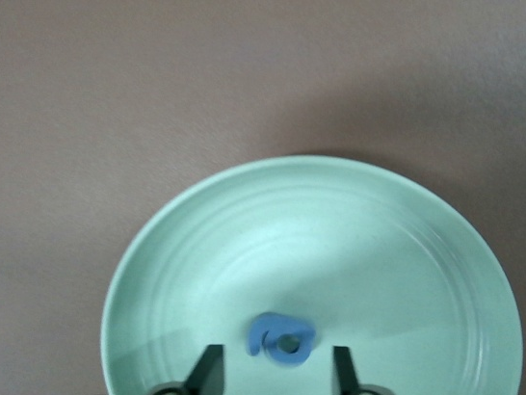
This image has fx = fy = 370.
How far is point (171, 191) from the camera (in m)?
0.19
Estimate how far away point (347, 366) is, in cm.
13.9
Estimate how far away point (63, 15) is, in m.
0.17
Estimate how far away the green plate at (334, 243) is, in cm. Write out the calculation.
Actual size: about 18.8 cm
Opposite edges: (102, 334), (506, 281)
Size in pixels = sqrt((506 - 102)^2 + (334 - 281)^2) = 407 px
Depth = focal length * actual size / size in pixels = 370 * 18.8 / 407 = 17.1 cm
